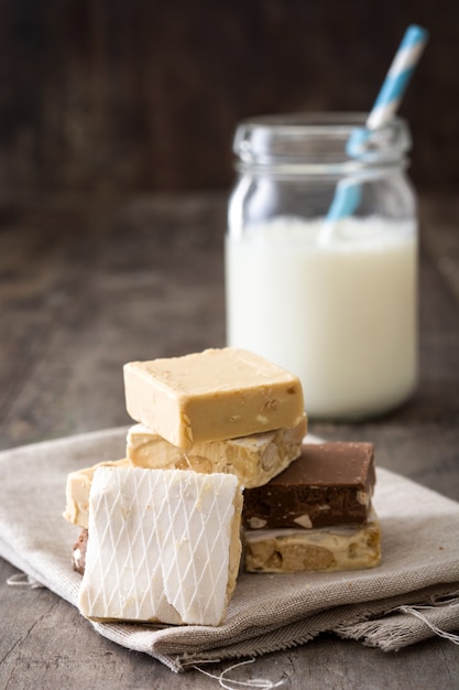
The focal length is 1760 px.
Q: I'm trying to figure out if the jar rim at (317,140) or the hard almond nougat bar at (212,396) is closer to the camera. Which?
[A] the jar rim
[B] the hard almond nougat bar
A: B
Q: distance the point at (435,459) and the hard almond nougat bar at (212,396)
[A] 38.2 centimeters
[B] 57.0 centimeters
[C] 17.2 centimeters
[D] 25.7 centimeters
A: C
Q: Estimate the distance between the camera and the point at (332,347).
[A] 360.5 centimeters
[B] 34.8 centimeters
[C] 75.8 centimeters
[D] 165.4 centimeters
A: C
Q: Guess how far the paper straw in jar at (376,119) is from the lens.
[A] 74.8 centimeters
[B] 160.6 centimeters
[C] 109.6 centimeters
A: A
